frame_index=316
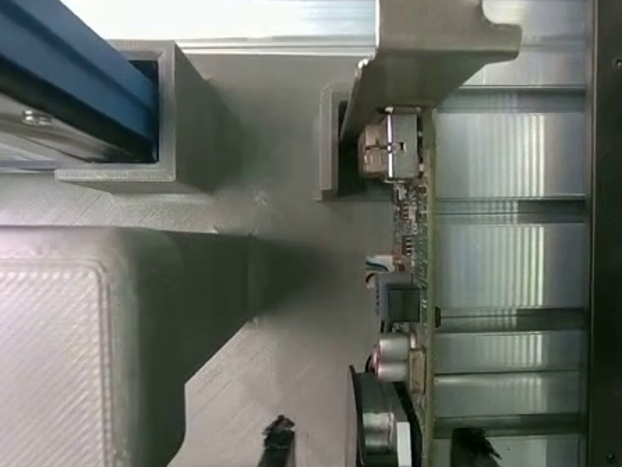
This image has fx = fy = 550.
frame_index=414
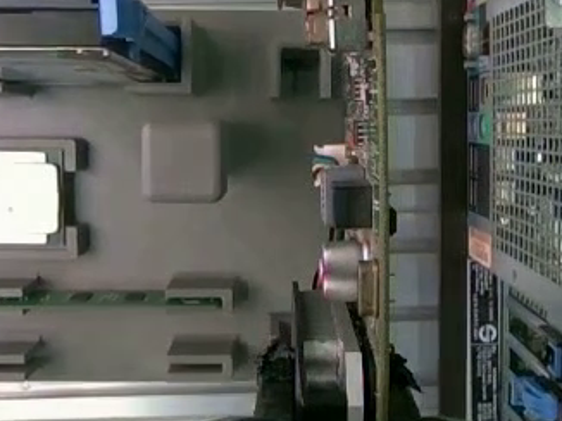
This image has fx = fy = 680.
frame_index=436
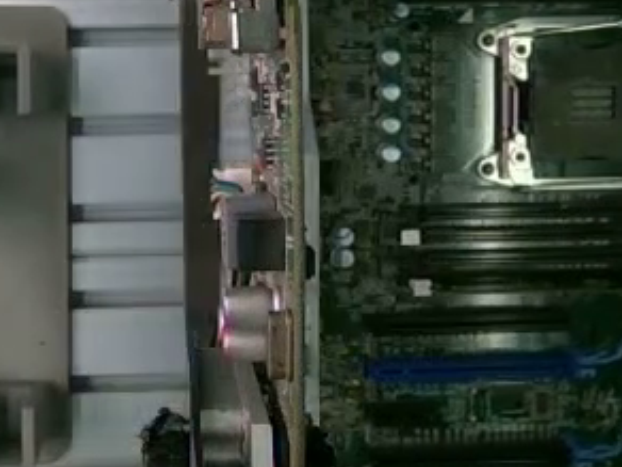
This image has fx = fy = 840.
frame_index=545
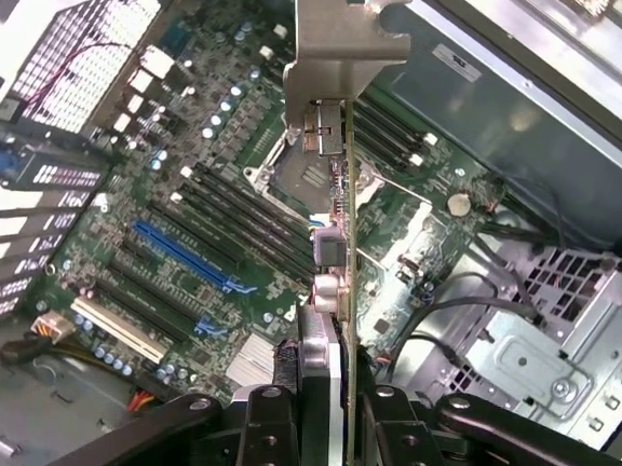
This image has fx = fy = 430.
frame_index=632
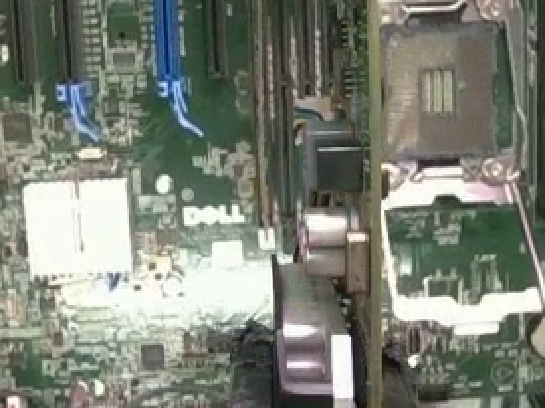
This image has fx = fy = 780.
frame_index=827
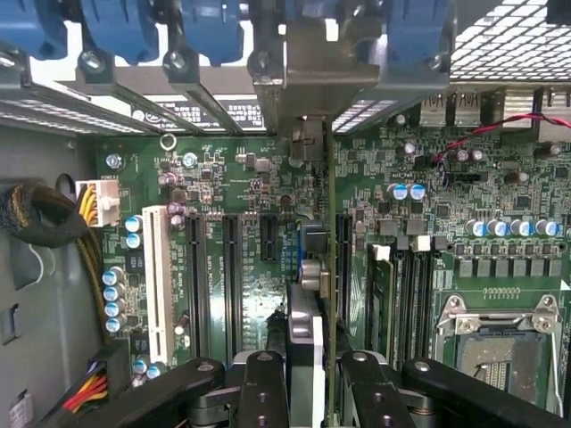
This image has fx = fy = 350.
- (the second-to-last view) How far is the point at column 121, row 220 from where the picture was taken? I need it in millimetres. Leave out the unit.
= 336
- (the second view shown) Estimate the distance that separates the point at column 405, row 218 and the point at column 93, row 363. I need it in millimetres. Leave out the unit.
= 195
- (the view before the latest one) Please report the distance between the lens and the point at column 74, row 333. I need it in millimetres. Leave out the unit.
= 354
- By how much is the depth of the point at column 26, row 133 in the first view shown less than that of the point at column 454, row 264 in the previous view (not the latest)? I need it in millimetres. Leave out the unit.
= 233
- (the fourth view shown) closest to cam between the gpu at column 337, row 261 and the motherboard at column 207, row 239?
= gpu
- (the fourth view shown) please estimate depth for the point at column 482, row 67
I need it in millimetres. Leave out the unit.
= 216
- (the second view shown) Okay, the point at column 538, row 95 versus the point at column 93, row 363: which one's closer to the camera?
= point at column 538, row 95
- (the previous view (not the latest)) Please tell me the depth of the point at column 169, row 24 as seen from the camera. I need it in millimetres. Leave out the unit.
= 316
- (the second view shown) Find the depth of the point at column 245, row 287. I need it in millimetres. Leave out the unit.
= 387
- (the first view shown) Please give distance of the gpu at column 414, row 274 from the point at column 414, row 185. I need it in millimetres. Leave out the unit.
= 20
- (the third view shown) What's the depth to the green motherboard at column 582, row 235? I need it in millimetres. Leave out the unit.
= 389
